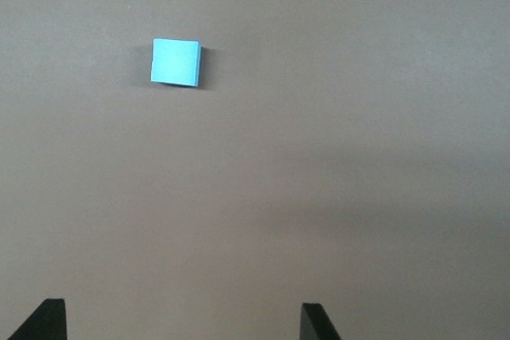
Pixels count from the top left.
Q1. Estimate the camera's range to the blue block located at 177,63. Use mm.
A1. 541 mm

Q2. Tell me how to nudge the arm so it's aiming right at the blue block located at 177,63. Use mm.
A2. left 33 mm, up 180 mm

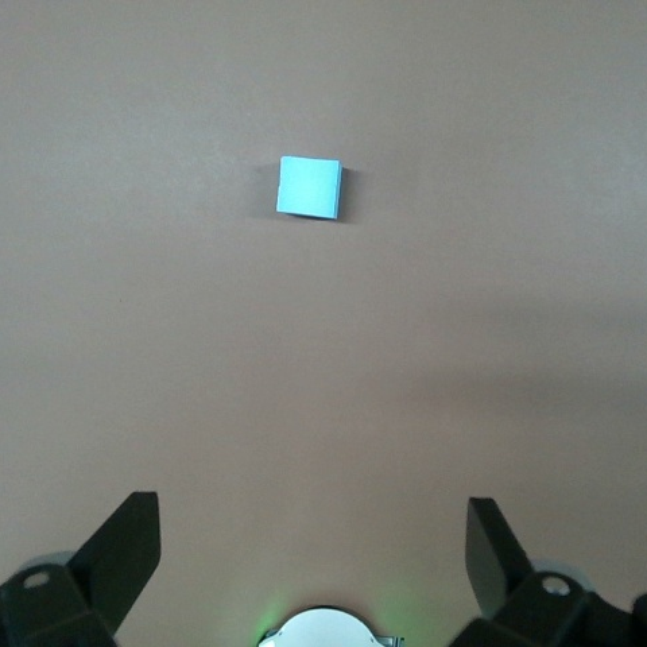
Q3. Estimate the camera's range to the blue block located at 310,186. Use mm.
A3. 546 mm

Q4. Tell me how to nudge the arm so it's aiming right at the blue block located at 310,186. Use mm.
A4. left 28 mm, up 177 mm

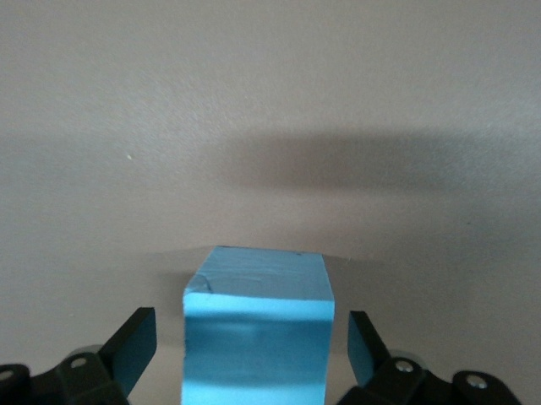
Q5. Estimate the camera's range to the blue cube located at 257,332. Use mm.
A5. 125 mm

